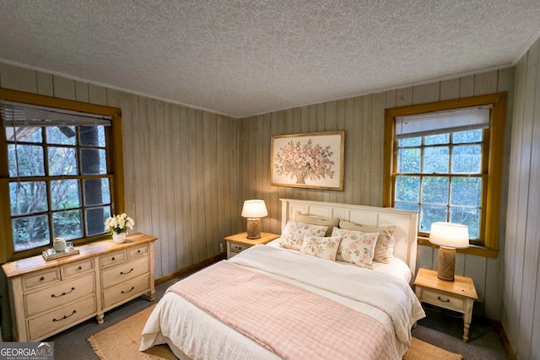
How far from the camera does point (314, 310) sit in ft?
5.19

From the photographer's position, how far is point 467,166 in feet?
7.85

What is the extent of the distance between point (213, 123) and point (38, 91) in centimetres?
202

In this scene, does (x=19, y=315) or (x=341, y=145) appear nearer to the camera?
(x=19, y=315)

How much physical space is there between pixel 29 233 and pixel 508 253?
14.5 ft

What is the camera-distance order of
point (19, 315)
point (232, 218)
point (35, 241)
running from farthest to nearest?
point (232, 218)
point (35, 241)
point (19, 315)

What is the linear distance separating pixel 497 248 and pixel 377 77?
2.00 m

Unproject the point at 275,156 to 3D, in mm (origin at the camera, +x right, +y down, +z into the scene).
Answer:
(85, -367, 3654)

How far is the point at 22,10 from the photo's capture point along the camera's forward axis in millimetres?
1360

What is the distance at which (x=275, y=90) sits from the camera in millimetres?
2777

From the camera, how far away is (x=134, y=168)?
113 inches

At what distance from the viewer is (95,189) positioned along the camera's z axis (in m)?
2.65

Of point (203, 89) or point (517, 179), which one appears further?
point (203, 89)

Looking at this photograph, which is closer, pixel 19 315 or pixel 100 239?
pixel 19 315

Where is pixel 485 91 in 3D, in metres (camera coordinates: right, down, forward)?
(2.05, -0.84, 2.24)

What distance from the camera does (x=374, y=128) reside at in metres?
2.85

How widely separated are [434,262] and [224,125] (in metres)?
3.42

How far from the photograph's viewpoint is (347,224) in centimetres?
283

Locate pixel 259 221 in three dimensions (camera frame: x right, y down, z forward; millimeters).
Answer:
(-154, 605, 3443)

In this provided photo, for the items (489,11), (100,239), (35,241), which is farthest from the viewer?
(100,239)

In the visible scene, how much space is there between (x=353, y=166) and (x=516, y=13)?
1.85 meters

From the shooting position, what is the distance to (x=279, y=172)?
143 inches

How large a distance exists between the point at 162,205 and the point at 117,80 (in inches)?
61.5
